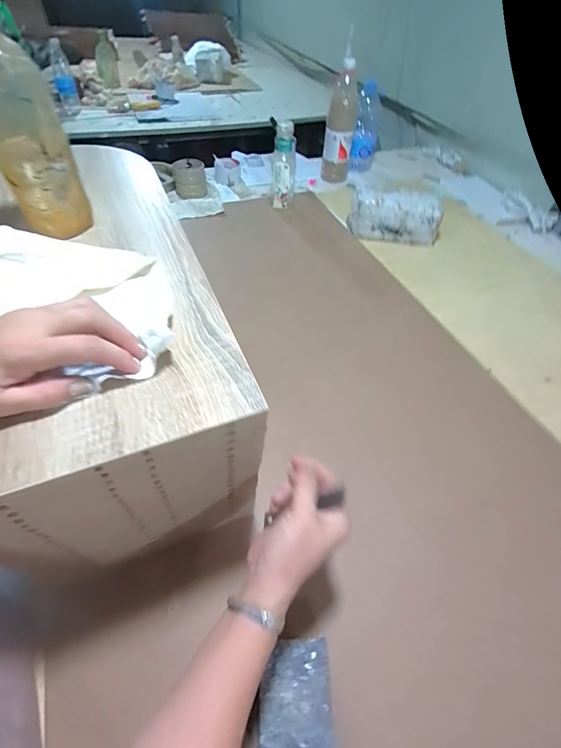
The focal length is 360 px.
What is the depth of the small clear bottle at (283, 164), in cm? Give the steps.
Edges: (284, 120), (283, 208)
True size ≈ 23.7 cm
Apparent size = √((284 − 283)² + (208 − 120)²) = 88 px
Depth = focal length × true size ÷ apparent size = 360 × 23.7 ÷ 88 = 97.0 cm
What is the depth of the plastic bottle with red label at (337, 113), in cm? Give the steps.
Edges: (351, 24), (325, 181)
True size ≈ 48.4 cm
Apparent size = √((351 − 325)² + (181 − 24)²) = 159 px
Depth = focal length × true size ÷ apparent size = 360 × 48.4 ÷ 159 = 109.6 cm
